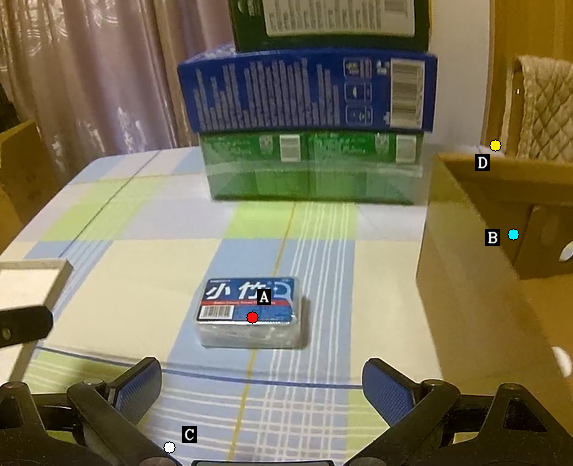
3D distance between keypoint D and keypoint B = 375 mm
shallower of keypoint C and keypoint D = Keypoint C
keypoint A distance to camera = 262 mm
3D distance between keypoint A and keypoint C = 115 mm
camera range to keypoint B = 276 mm
